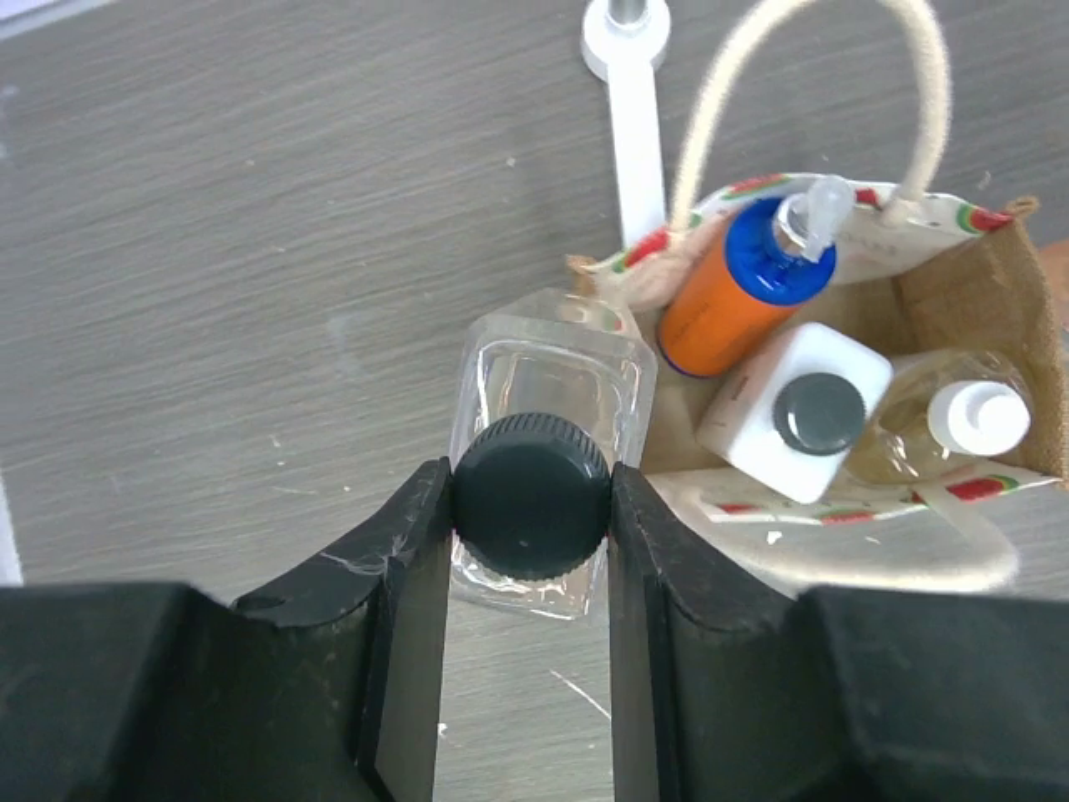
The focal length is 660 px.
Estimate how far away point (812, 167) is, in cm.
44.1
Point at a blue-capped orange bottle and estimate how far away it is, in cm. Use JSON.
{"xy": [750, 288], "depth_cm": 31.9}
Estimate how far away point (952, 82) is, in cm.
42.7
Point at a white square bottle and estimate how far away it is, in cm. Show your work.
Pixel: (799, 413)
Edges: (750, 475), (840, 332)
Span in the image = sqrt((840 - 750)^2 + (475 - 332)^2) = 169 px
Physical span: about 7.4 cm
Distance = focal length * physical span / span in the image = 660 * 7.4 / 169 = 28.9 cm
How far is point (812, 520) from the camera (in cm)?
31.8
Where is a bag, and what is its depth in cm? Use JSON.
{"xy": [986, 318], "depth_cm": 33.9}
